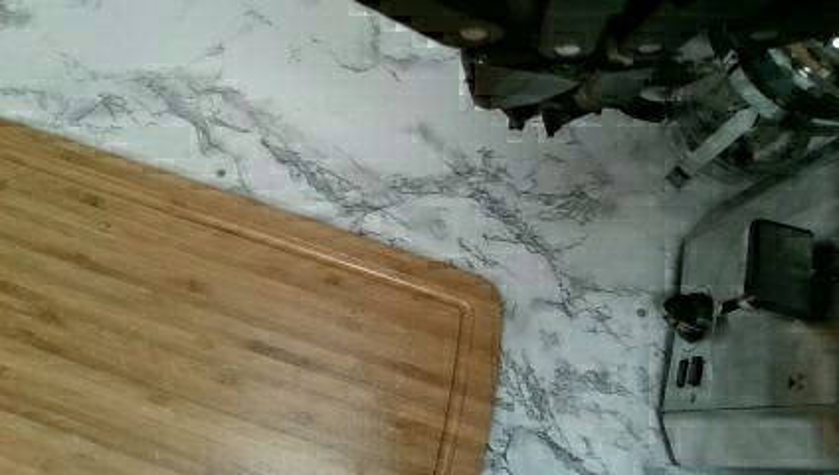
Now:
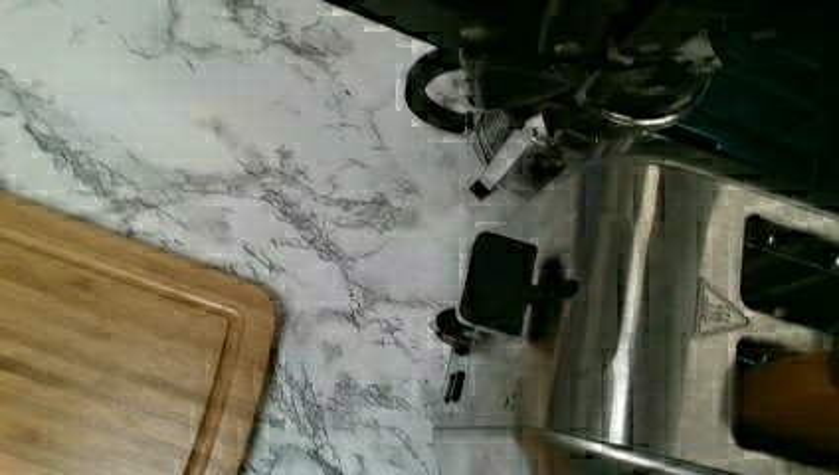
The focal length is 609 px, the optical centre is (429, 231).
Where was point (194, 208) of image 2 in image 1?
[413, 209]
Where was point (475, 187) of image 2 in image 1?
[672, 174]
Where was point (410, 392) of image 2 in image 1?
[626, 378]
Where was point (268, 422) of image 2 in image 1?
[498, 405]
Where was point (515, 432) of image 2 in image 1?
[810, 411]
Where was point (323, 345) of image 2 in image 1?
[540, 333]
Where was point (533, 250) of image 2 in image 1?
[809, 234]
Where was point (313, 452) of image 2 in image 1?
[543, 433]
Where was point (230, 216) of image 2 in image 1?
[444, 215]
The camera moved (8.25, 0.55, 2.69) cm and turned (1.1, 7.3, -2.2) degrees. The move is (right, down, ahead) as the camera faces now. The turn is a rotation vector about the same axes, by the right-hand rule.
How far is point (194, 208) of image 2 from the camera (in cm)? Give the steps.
In image 1: (413, 209)
Lens distortion: small
Without the rotation = (413, 209) rotated by (-1.1, -7.3, 2.2) degrees = (335, 218)
Disparity in x = 335 - 194 = 141 px
Pixels from centre = 335 - 429 = -94 px
Depth = (focal length * move right - pixels from centre * move ahead) / disparity = (609 * 8.25 - (-94) * 2.69) / 141 = (5024.25 - (-252.86)) / 141 = 5277.11 / 141 = 37.4 cm
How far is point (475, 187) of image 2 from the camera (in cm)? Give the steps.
In image 1: (672, 174)
Lens distortion: small
Without the rotation = (672, 174) rotated by (-1.1, -7.3, 2.2) degrees = (587, 195)
Disparity in x = 587 - 475 = 112 px
Pixels from centre = 587 - 429 = 158 px
Depth = (focal length * move right - pixels from centre * move ahead) / disparity = (609 * 8.25 - 158 * 2.69) / 112 = (5024.25 - 425.02) / 112 = 4599.23 / 112 = 41.1 cm
